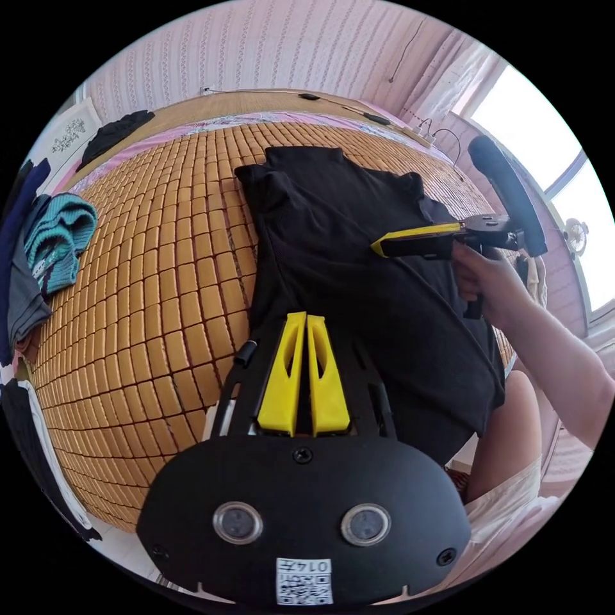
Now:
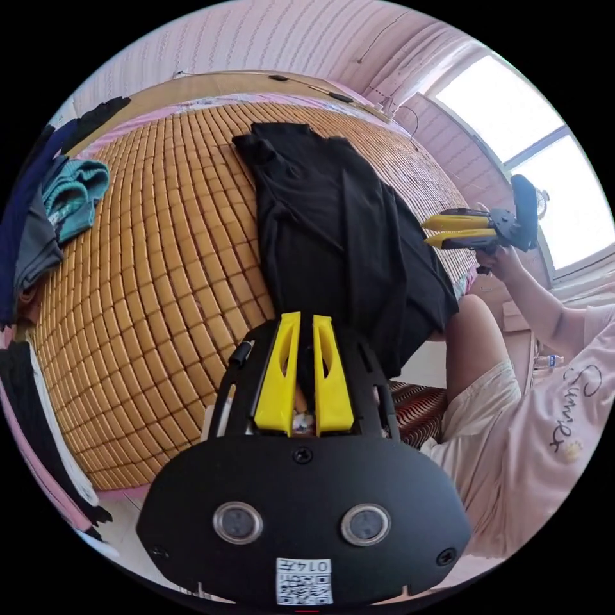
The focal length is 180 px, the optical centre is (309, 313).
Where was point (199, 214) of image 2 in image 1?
[173, 293]
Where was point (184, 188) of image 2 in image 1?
[163, 243]
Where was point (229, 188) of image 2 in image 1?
[219, 246]
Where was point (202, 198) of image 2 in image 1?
[181, 263]
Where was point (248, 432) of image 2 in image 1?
on the gripper
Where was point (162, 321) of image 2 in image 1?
[134, 434]
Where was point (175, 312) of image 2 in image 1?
[146, 431]
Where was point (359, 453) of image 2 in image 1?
on the gripper
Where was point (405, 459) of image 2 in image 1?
on the gripper
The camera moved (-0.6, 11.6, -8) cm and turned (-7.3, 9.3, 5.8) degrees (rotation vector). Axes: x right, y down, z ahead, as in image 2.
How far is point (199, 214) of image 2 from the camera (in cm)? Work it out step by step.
In image 1: (173, 293)
Lens distortion: too large to triangulate
Depth ≈ 20.3 cm
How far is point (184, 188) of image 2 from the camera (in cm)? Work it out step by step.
In image 1: (163, 243)
Lens distortion: too large to triangulate
Depth ≈ 19.9 cm
